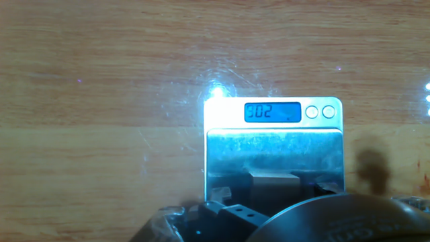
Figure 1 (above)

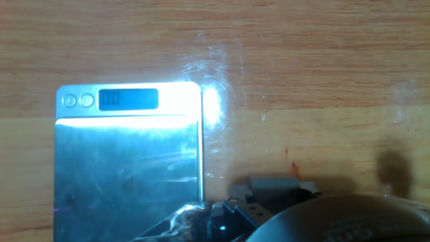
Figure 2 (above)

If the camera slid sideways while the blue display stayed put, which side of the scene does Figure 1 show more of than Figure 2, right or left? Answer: left
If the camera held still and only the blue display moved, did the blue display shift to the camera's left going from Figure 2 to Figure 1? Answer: no
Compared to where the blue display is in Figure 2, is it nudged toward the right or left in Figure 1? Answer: right
